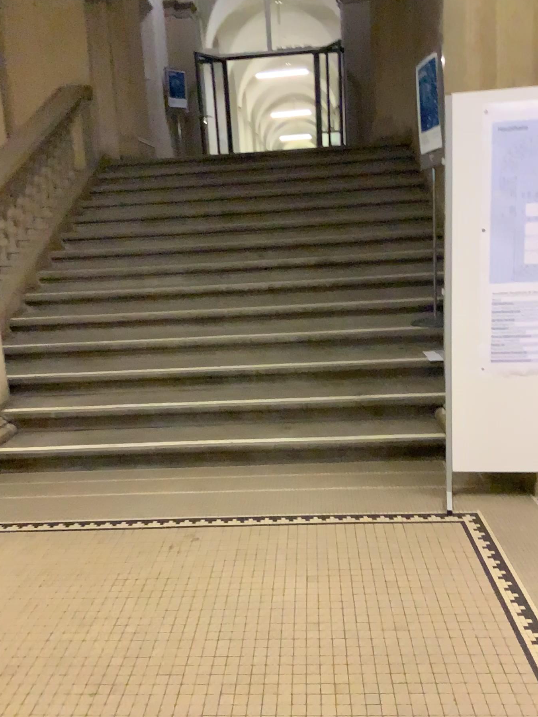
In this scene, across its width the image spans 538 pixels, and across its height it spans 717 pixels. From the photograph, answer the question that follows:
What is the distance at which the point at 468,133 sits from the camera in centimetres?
290

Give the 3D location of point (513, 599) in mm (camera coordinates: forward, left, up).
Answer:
(2368, -900, -888)

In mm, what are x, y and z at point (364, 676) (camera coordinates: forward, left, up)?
(2031, -300, -1007)

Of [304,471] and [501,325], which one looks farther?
[304,471]

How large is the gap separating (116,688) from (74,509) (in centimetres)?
143

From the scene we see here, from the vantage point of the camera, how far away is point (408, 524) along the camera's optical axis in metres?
2.97

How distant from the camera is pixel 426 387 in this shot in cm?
418

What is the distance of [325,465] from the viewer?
377cm

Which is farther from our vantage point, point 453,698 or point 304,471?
point 304,471

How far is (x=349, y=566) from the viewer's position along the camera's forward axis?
2.65 metres

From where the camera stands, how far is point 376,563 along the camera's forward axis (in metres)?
2.66

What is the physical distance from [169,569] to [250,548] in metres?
0.37

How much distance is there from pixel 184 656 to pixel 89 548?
36.2 inches

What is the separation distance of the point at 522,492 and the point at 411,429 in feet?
2.50

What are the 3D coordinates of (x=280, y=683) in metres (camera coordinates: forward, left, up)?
(2.02, -0.04, -1.02)

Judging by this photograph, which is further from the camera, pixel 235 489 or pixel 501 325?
pixel 235 489

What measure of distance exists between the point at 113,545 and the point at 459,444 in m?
1.74

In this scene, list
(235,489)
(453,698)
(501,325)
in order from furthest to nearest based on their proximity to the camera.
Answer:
(235,489) → (501,325) → (453,698)

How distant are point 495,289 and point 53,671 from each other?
94.9 inches

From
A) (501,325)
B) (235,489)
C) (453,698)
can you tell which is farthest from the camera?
(235,489)

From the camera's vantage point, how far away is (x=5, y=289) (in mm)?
4351

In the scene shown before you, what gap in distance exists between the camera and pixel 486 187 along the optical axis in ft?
9.59

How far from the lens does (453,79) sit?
129 inches
